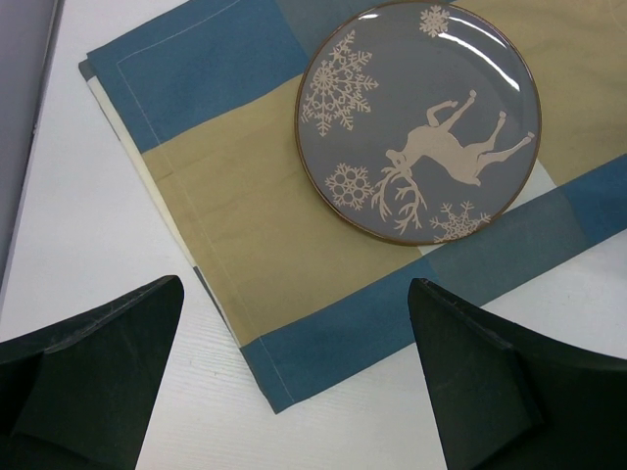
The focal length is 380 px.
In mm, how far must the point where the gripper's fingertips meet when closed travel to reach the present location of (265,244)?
193

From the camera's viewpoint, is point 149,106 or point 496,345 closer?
point 496,345

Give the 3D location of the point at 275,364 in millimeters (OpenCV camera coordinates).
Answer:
(-29, 108, 335)

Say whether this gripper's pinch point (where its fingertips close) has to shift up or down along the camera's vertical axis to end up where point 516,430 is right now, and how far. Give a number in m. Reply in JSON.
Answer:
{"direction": "down", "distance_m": 0.019}

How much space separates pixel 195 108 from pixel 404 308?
0.258m

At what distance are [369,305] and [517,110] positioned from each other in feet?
0.713

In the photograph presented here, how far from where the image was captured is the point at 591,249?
13.69 inches

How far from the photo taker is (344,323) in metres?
0.336

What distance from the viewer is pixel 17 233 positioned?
34.4cm

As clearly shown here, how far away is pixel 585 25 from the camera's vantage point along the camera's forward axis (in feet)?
1.141

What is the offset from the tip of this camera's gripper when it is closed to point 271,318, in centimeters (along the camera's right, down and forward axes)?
(-2.7, 5.1, 18.7)

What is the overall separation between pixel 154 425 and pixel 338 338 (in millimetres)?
182

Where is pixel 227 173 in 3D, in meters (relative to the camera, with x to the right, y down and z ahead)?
(-0.073, -0.060, 0.341)

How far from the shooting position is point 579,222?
34.3 centimetres

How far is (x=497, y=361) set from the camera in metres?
0.080

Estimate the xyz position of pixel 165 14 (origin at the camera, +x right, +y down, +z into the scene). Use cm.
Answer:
(-13.1, -20.7, 34.4)

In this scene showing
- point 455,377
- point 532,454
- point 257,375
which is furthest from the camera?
point 257,375

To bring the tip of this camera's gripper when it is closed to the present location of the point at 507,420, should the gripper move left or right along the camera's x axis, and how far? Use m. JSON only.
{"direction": "right", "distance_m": 0.045}

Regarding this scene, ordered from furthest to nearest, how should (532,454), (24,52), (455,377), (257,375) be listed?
(24,52), (257,375), (455,377), (532,454)

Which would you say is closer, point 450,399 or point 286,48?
point 450,399

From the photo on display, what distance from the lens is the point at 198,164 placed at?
13.42 inches

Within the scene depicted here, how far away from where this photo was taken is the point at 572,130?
34.5 cm

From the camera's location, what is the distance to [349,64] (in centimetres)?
33.6

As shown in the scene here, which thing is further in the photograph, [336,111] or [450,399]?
[336,111]

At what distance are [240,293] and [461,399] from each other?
25.9cm

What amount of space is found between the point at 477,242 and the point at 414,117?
0.410 ft

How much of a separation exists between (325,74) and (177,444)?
0.352 metres
